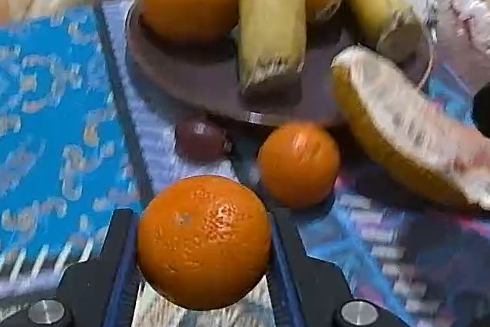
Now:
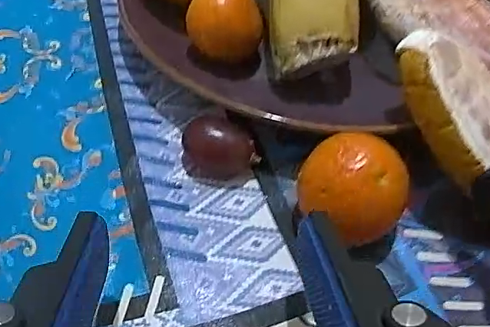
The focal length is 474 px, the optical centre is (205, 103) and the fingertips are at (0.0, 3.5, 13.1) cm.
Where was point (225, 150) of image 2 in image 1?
[205, 143]
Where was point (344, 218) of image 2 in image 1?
[289, 180]
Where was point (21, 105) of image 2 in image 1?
[51, 112]
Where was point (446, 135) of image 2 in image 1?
[364, 124]
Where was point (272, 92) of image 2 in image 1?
[240, 100]
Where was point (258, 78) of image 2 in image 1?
[230, 90]
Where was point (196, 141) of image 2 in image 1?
[185, 137]
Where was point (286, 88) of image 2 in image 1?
[252, 97]
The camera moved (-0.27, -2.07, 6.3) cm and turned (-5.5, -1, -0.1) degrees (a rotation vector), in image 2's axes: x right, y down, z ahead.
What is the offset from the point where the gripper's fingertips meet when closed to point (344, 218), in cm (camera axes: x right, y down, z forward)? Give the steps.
Same point in image 1: (289, 180)
Lens distortion: small
With the camera's turn undone = (289, 180) rotated by (5.5, 1, 0.1) degrees = (297, 134)
Parallax in y = 134 - 218 = -84 px
Pixels from centre = 134 - 103 = 31 px
Depth = (focal length × move down - pixels from centre × move ahead) / parallax = (474 × (-2.07) - 31 × 6.3) / (-84) = (-981.18 - 195.3) / (-84) = -1176.48 / (-84) = 14.0 cm
Right of the camera ≈ 4.3 cm
Down from the camera ≈ 3.6 cm
Offset = (right, down, depth) - fingertips = (4.3, 3.6, 14.0) - (0.0, 3.5, 13.1) = (4.3, 0.1, 0.9) cm
Between the fingers? maybe
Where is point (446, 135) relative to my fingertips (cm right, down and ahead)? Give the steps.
Same point in image 1: (364, 124)
Lens distortion: too large to triangulate
Depth by eye ≈ 13.5 cm
Right of the camera ≈ 7.6 cm
Down from the camera ≈ 1.0 cm
Offset = (right, down, depth) - fingertips = (7.6, 1.0, 13.5) - (0.0, 3.5, 13.1) = (7.6, -2.5, 0.4) cm
Between the fingers? no
